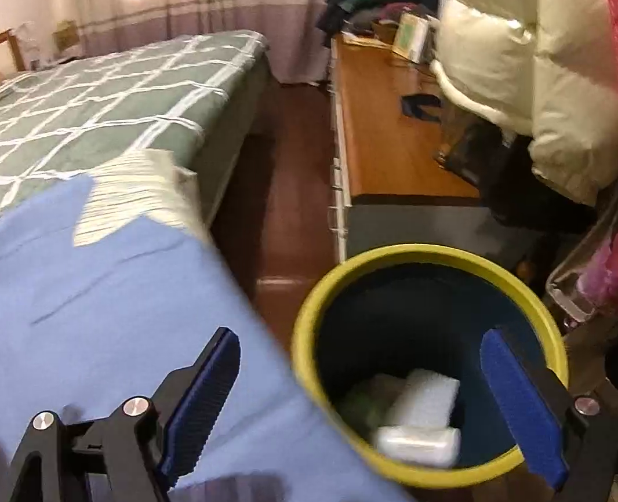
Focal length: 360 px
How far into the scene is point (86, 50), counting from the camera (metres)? Approx. 2.402 metres.
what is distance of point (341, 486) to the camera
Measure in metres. Approx. 0.156 metres.
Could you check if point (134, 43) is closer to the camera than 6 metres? Yes.
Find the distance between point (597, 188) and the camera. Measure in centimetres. Approx. 26.4 centimetres.
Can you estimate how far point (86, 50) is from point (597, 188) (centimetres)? Approx. 363.7 centimetres.
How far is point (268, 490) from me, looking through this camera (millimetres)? Approx. 154 millimetres.
